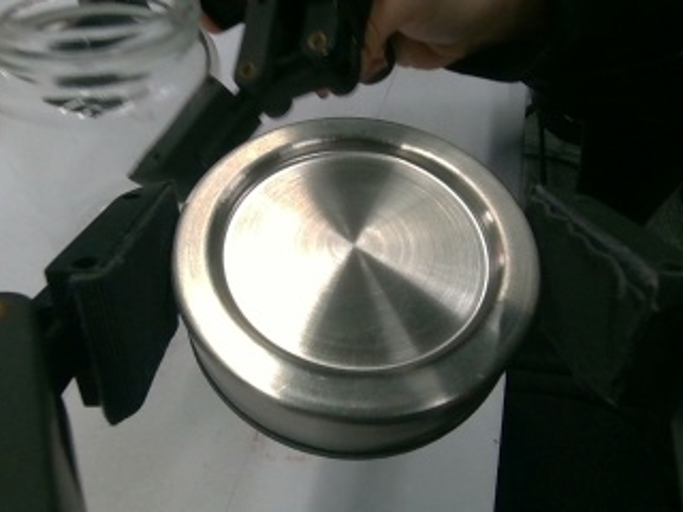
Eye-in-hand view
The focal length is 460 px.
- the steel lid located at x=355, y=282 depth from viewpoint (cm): 8.2
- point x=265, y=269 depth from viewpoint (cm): 8.3
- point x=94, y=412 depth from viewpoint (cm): 21.2
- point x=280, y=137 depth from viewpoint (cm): 9.8
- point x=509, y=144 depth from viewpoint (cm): 34.7
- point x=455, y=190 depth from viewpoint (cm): 9.3
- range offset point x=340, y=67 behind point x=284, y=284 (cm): 5.4
